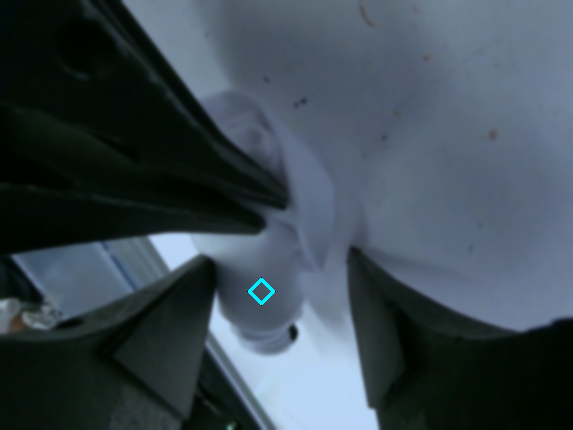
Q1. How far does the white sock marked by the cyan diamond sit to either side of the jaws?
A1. Approximately 0.7 centimetres to the left.

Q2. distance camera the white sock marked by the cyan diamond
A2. I'd estimate 14.3 centimetres.

